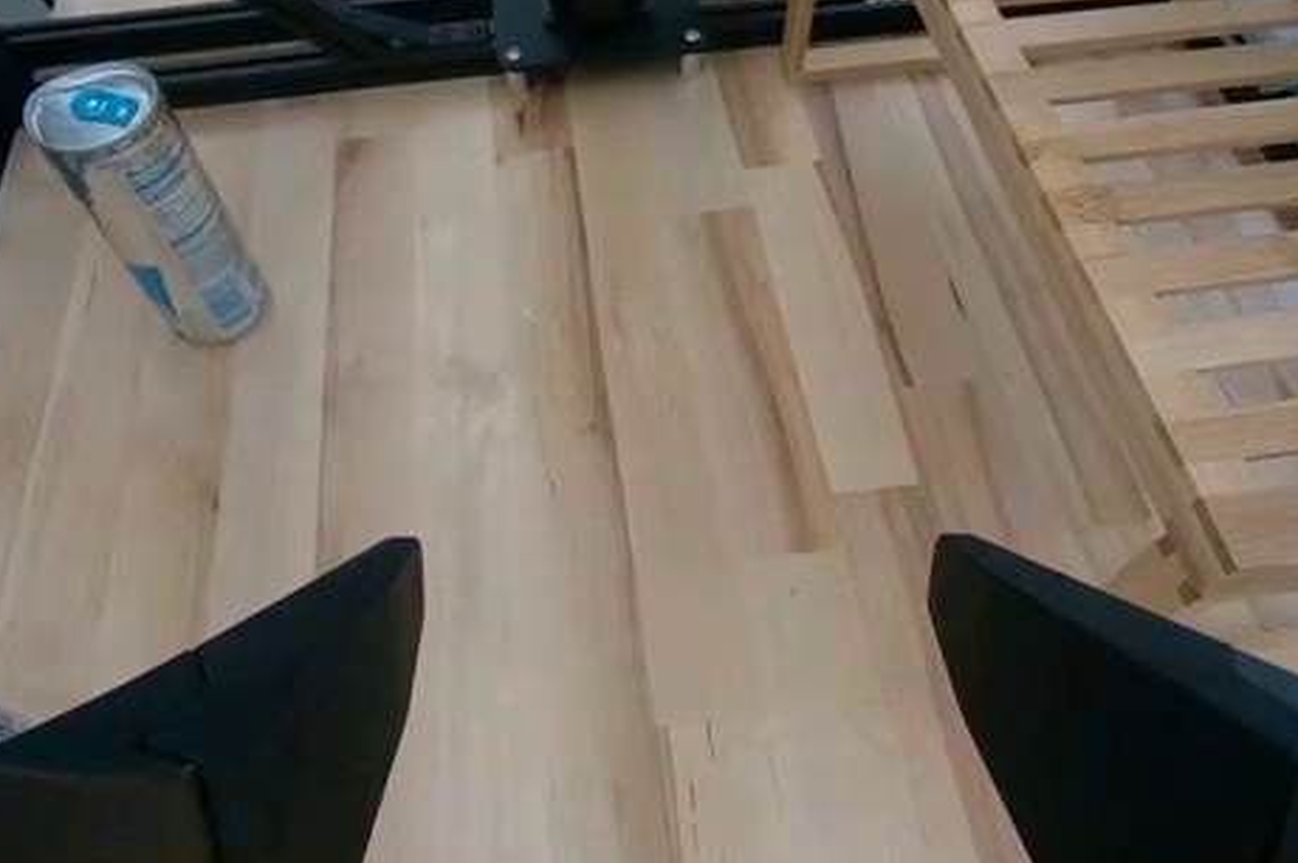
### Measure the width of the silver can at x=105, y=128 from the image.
5.0 cm

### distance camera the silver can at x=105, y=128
35.4 cm

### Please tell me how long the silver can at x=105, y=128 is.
13.6 cm

